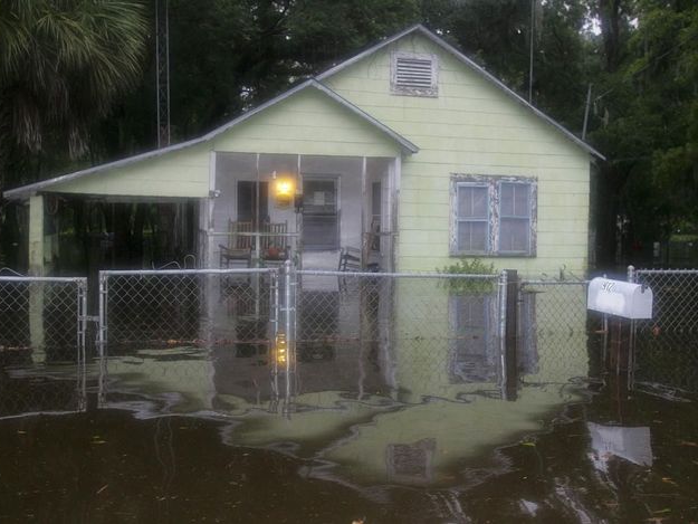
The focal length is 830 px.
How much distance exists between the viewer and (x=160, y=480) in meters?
5.02

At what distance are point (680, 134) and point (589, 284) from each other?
19841 millimetres

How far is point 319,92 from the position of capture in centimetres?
1628

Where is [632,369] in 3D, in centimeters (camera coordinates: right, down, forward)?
(286, 108, 835)

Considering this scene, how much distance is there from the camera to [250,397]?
717cm

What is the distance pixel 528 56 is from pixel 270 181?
13006mm

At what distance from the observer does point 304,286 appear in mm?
17747

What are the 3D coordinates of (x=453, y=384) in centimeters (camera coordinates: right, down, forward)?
(98, 115, 777)

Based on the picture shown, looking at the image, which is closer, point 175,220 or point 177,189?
point 177,189

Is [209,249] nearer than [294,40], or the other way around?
[209,249]

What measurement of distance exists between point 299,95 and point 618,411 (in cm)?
1098

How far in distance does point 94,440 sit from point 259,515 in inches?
72.8

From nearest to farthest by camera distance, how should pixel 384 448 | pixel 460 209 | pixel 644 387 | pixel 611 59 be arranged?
pixel 384 448 → pixel 644 387 → pixel 460 209 → pixel 611 59

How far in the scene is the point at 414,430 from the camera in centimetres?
615

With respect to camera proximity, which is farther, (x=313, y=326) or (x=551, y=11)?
(x=551, y=11)

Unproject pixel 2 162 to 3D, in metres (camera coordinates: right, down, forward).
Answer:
(-6.59, -1.89, 15.74)

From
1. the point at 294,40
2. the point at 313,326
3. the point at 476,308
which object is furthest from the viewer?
the point at 294,40

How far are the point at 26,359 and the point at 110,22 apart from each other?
8.61 metres

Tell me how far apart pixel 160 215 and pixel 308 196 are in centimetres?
1394

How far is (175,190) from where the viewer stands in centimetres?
1574

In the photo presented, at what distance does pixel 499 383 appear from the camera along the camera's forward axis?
7817 mm

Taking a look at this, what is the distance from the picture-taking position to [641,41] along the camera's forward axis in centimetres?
2326

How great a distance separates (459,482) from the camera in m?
5.05
